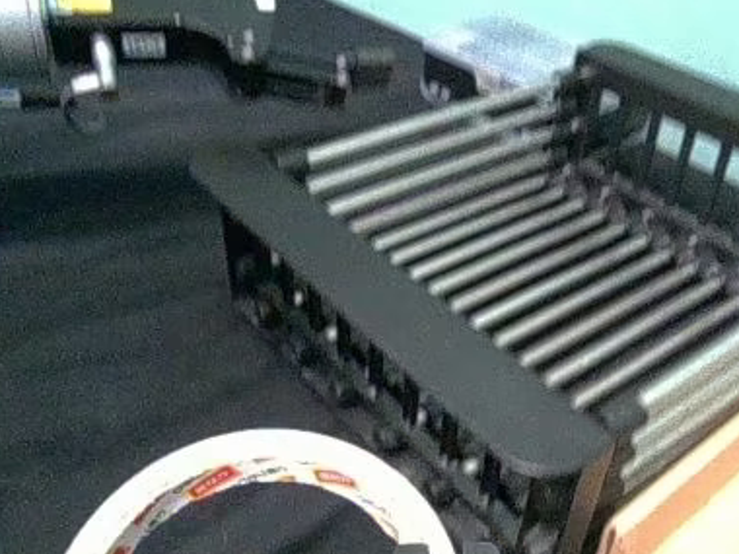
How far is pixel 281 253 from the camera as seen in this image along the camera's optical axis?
276 mm

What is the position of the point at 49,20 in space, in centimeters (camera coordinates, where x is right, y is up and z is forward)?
(-13.3, 10.7, 33.7)

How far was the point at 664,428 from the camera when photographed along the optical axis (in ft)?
0.794

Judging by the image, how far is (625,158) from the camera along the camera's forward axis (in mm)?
487

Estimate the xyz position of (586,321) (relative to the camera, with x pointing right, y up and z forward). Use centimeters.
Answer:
(10.4, -2.2, 36.0)

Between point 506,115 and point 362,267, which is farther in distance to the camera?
point 506,115

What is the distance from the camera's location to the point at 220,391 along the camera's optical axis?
0.340 m

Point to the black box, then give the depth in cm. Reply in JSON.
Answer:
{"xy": [572, 269], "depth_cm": 39.2}

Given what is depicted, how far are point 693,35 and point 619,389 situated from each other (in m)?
0.285

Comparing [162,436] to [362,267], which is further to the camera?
[162,436]

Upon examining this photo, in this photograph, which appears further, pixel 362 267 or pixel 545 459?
pixel 362 267

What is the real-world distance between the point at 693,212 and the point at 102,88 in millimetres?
334

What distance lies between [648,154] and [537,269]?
0.101 metres

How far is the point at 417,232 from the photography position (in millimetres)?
423

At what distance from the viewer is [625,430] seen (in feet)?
0.716

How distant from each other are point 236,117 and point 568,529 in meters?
0.437

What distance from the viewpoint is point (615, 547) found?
0.768ft

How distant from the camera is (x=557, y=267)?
0.404 m
